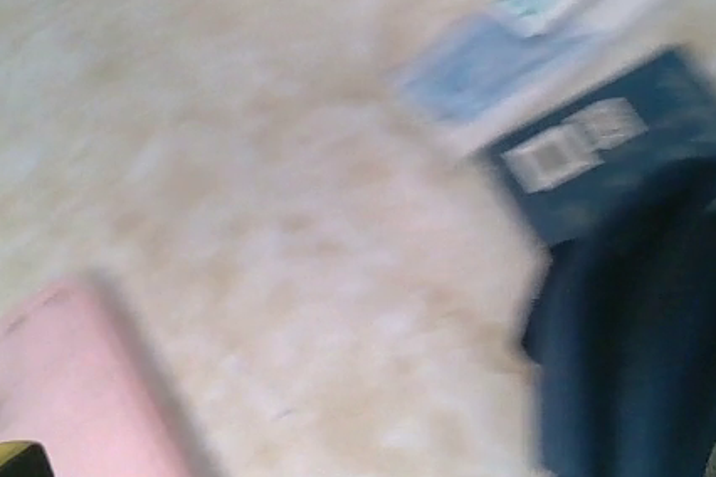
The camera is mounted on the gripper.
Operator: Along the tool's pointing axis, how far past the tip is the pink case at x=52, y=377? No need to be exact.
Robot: 0.23 m
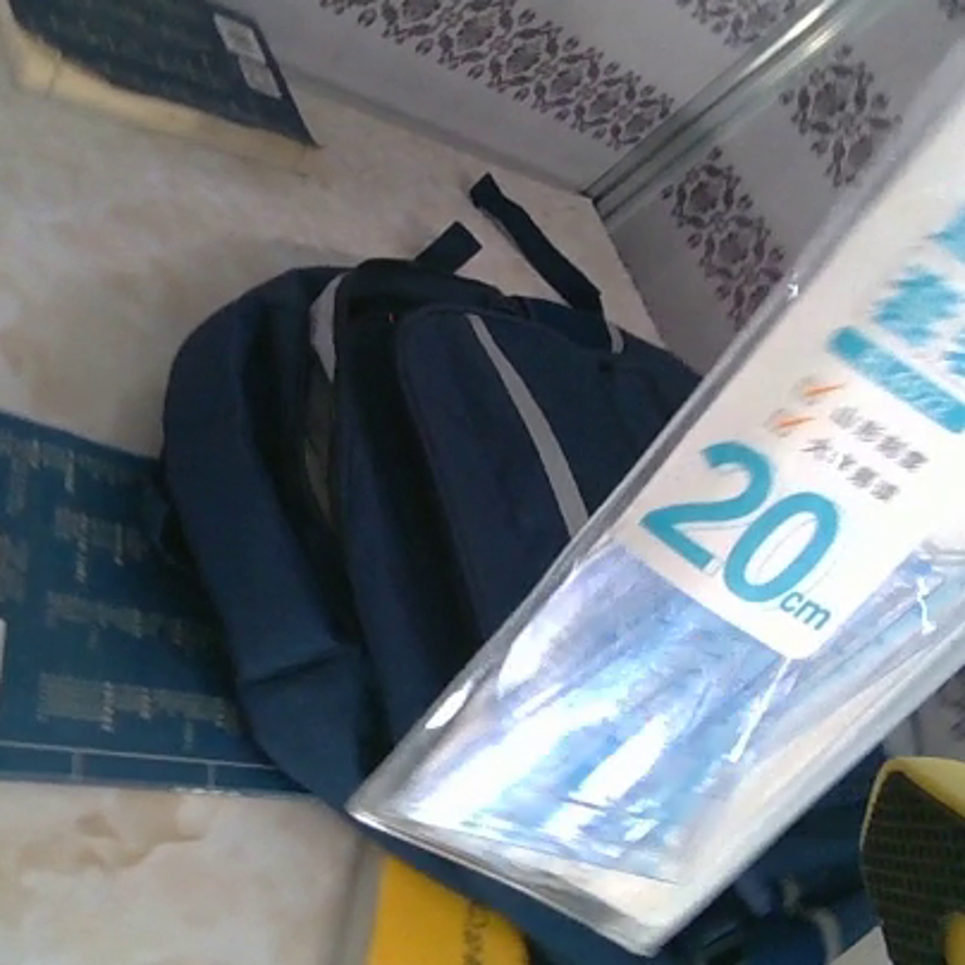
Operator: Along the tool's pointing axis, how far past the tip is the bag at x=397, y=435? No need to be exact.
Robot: 0.28 m
